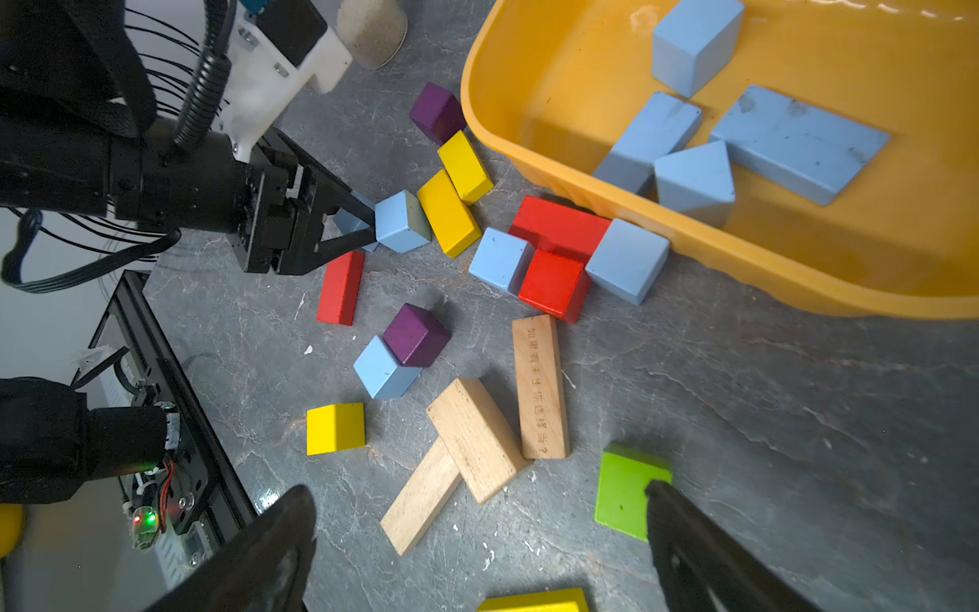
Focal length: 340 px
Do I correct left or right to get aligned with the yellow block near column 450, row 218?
left
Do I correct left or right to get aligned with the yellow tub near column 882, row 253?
right
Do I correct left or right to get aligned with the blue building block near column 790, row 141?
right
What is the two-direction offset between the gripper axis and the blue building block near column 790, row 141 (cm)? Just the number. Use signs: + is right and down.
[14.5, -8.0]
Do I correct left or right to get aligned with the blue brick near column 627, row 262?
right
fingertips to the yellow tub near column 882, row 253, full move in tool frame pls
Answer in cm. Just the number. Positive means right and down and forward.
[17.6, -3.9, 8.2]
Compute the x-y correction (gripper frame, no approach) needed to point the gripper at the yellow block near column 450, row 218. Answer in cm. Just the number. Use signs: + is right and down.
[-2.3, -2.9]
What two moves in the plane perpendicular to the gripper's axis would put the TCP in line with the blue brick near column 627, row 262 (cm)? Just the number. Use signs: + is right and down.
[7.4, -2.8]
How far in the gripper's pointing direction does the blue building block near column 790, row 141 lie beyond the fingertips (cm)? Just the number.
11.4
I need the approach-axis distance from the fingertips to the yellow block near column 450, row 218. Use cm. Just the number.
18.6
